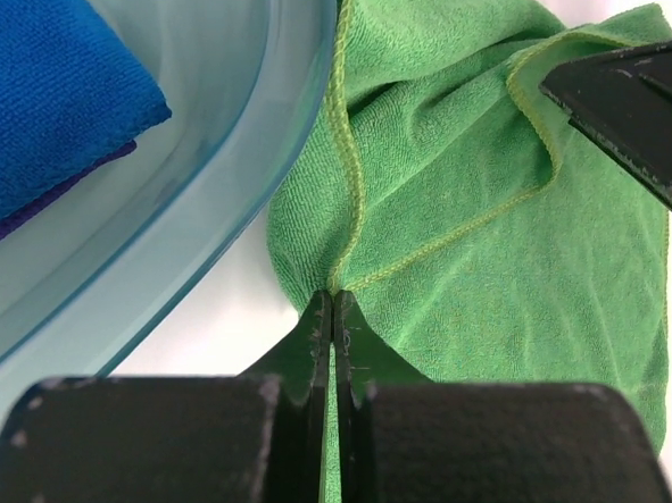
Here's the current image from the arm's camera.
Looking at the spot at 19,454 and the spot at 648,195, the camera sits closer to the spot at 19,454.
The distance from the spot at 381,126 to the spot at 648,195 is 23 cm.
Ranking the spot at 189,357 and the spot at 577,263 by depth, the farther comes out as the spot at 577,263.
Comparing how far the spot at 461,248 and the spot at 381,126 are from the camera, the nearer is the spot at 381,126.
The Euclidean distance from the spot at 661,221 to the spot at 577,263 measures 9 cm.
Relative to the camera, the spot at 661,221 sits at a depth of 31 cm.
